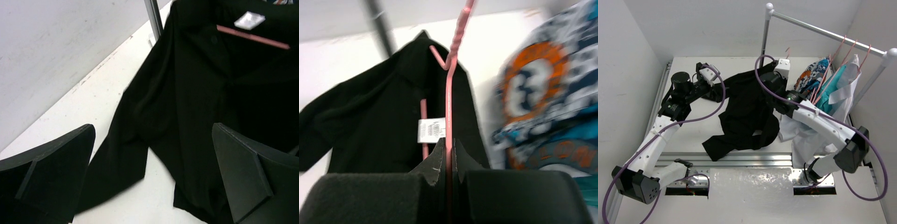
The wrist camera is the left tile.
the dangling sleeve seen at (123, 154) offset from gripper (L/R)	Left: 83 millimeters
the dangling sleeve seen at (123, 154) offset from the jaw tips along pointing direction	130 millimeters
